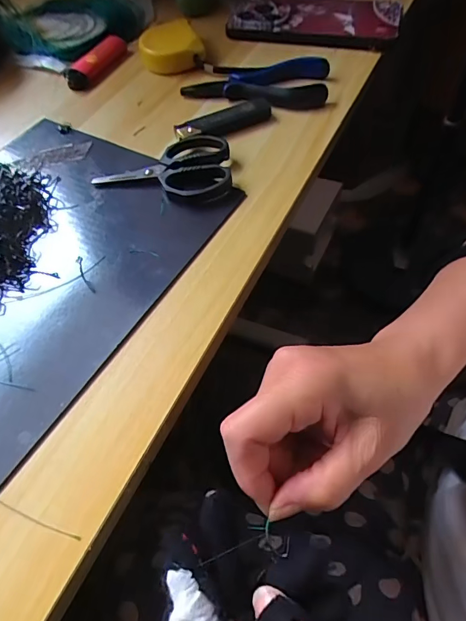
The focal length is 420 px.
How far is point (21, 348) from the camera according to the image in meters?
0.239

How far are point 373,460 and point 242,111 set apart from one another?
275mm

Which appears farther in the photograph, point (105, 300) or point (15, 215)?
point (15, 215)

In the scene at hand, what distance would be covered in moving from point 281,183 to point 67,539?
0.820 feet

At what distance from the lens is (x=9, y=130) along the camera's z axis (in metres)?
0.365

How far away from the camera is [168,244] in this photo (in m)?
0.277

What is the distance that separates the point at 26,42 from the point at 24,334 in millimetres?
338

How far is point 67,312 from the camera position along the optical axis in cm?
25.0

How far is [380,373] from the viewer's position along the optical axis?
8.40 inches

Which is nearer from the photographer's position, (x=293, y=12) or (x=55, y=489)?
(x=55, y=489)

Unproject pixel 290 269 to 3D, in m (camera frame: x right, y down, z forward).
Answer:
(0.166, -0.119, 1.224)

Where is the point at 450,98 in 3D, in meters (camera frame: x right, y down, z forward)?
(0.539, -0.524, 1.051)

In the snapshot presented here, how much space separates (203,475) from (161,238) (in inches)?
33.43

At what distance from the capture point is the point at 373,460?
0.209 metres

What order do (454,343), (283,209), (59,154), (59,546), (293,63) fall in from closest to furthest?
(59,546) < (454,343) < (283,209) < (59,154) < (293,63)

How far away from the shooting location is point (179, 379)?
0.224 m

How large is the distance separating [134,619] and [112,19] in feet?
1.890

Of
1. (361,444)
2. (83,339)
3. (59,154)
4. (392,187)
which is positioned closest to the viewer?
(361,444)

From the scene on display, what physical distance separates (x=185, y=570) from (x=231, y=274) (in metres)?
0.159

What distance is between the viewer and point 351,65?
0.394 meters

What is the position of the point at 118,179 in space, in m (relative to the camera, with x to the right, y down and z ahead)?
(-0.083, -0.096, 0.309)

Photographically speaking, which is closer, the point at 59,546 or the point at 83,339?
the point at 59,546

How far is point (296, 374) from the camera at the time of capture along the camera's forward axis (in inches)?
8.18
